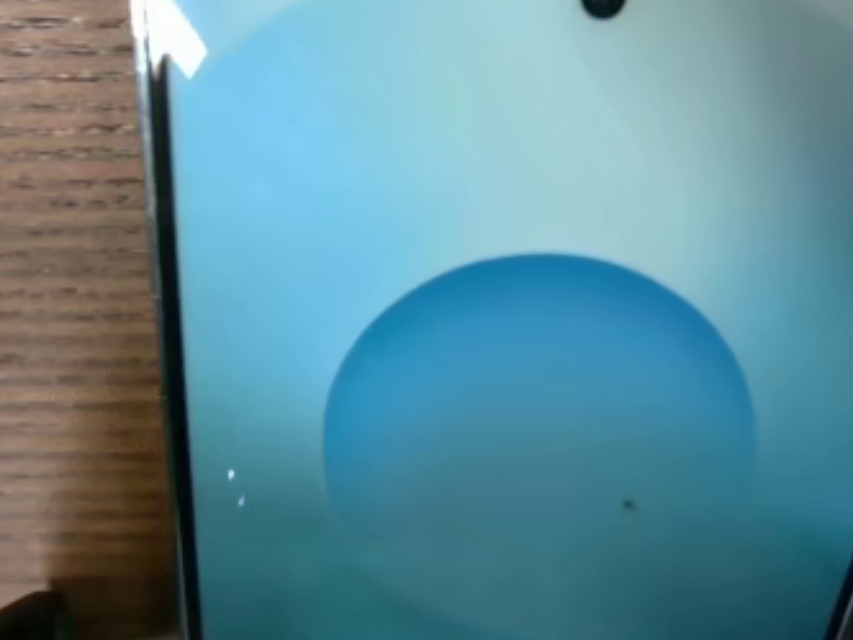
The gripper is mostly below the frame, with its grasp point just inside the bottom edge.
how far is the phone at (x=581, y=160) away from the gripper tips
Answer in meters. 0.06
